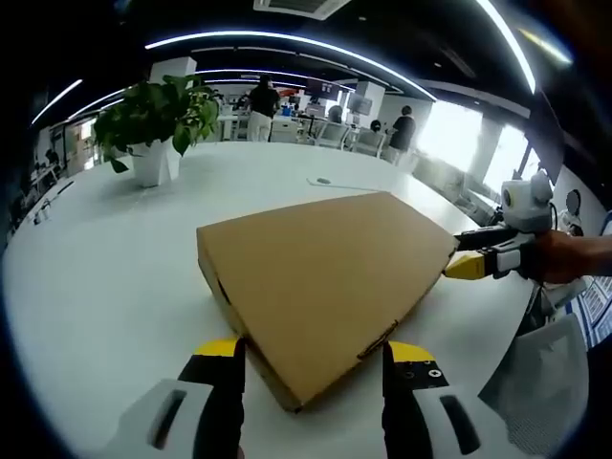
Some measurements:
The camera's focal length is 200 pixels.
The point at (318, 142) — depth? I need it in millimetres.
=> 2488 millimetres.
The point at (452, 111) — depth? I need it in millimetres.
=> 3070 millimetres.
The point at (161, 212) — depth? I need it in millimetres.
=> 308 millimetres.
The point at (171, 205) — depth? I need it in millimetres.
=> 333 millimetres.
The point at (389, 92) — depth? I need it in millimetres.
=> 4303 millimetres.
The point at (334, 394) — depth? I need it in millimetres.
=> 151 millimetres.
